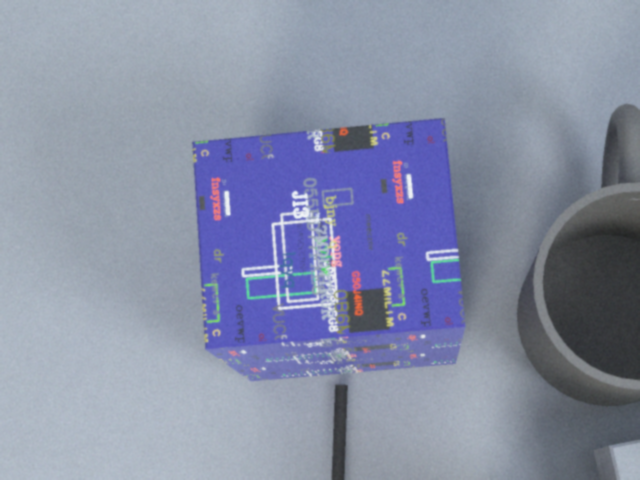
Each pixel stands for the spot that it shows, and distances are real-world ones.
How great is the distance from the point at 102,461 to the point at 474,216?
175mm

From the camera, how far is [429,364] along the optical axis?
530mm

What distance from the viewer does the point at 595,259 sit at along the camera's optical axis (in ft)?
1.762

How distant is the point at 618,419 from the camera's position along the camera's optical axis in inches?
20.84

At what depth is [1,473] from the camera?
0.542m

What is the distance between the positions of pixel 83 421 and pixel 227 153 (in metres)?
0.159

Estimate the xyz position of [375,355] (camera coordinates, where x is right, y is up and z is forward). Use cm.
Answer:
(1.9, -4.0, 48.3)

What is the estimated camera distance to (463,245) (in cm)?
54.6

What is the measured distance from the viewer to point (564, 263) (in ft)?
1.764

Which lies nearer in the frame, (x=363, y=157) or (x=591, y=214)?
(x=363, y=157)

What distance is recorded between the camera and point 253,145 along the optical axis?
43.6cm

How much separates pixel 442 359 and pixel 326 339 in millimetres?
101

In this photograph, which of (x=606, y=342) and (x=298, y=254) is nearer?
(x=298, y=254)

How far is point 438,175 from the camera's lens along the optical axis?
0.430 m

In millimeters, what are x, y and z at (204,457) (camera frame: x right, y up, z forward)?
(-45, -85, 538)

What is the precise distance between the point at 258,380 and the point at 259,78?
0.123 meters

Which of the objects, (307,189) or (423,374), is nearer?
(307,189)
